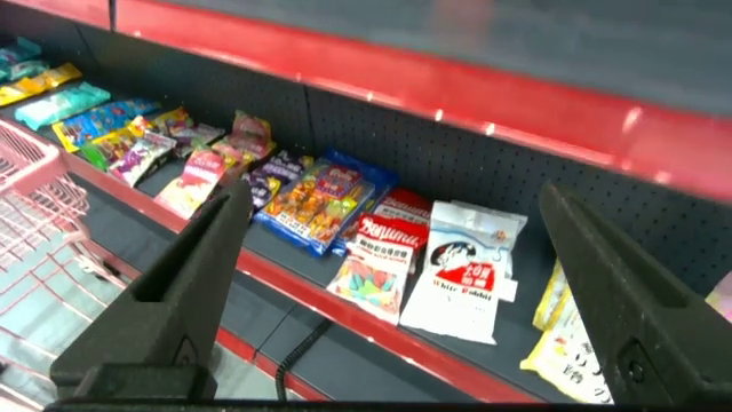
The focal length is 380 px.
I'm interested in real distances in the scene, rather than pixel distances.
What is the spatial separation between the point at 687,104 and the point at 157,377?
279mm

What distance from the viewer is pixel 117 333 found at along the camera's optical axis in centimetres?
7.0

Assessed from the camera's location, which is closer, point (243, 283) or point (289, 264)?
point (289, 264)

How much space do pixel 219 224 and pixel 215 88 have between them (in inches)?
36.66

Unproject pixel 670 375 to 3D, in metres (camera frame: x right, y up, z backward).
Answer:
(0.055, -0.030, -0.068)

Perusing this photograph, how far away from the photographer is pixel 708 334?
7.0cm

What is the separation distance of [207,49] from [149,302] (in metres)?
0.36

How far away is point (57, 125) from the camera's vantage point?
91.6 cm

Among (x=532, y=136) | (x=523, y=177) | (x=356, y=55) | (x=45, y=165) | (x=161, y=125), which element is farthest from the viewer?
(x=161, y=125)

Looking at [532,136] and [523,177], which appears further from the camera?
[523,177]

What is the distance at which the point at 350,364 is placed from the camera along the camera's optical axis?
0.93 metres

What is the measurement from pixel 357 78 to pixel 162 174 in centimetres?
70.6

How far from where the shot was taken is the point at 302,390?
91.1 cm

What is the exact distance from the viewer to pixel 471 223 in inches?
25.07

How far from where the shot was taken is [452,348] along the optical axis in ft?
1.80

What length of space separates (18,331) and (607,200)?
61.62 inches

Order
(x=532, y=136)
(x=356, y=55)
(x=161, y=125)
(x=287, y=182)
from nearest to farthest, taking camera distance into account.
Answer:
(x=532, y=136)
(x=356, y=55)
(x=287, y=182)
(x=161, y=125)

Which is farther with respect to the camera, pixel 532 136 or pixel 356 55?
pixel 356 55

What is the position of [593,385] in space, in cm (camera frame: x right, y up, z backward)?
(29.5, -23.1, -49.0)

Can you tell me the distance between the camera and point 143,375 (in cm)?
6.2

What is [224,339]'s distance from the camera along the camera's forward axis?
1.02 meters

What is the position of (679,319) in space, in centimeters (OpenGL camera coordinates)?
(6.0, -2.1, -7.2)

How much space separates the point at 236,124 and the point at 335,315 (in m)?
0.58
